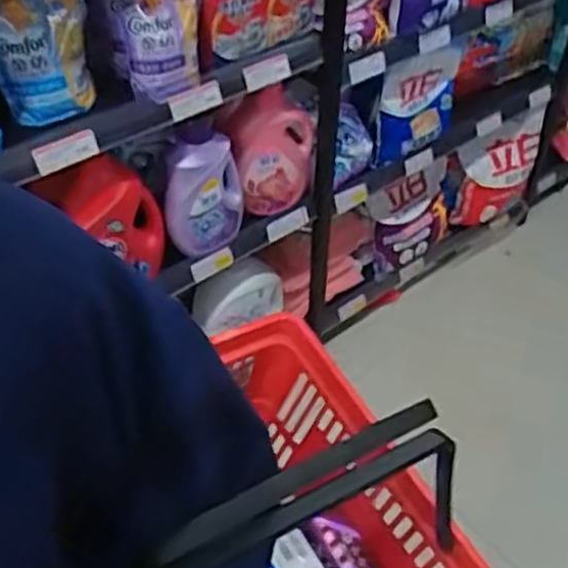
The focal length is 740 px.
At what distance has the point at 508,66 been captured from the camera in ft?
6.294

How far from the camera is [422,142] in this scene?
5.508ft

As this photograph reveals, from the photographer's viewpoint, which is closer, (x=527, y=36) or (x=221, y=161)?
(x=221, y=161)

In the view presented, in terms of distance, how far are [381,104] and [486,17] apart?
0.938ft

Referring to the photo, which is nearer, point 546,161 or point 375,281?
point 375,281

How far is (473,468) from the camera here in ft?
7.556

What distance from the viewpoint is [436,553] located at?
64.2 centimetres

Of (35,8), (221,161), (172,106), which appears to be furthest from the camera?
(221,161)

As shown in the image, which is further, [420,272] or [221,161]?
[420,272]

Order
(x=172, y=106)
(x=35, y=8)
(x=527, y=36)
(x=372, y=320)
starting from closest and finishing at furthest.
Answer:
1. (x=35, y=8)
2. (x=172, y=106)
3. (x=527, y=36)
4. (x=372, y=320)

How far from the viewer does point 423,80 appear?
157.6 cm

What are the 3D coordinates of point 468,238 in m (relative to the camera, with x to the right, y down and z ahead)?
(0.542, -0.134, 2.145)

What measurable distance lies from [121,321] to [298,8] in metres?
1.055

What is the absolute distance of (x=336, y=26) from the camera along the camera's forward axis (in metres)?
1.316

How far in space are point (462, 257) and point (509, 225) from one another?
0.172 m

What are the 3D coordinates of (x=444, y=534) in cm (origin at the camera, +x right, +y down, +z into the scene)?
(14.2, 22.1, 65.3)

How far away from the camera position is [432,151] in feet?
5.639

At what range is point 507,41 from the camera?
185.7 cm

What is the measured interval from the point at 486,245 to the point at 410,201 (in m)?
0.403

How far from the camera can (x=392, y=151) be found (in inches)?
65.71

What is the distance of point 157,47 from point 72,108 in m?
0.156

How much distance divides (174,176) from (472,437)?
136.4cm

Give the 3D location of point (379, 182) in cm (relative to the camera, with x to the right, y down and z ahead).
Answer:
(21.6, -23.0, 165.0)
